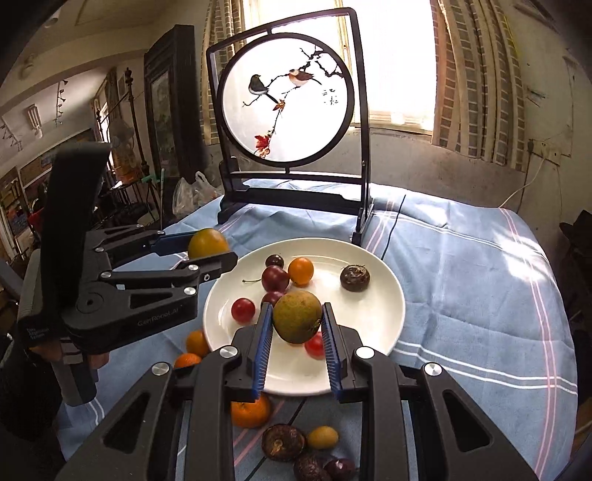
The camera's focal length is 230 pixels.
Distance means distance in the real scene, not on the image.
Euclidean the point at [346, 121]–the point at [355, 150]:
29 in
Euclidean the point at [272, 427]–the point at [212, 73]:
25 in
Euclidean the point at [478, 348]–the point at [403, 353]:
4 in
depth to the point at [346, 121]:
14 in
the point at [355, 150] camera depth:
40 in
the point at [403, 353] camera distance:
9 in
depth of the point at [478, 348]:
8 in
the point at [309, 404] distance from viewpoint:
8 in
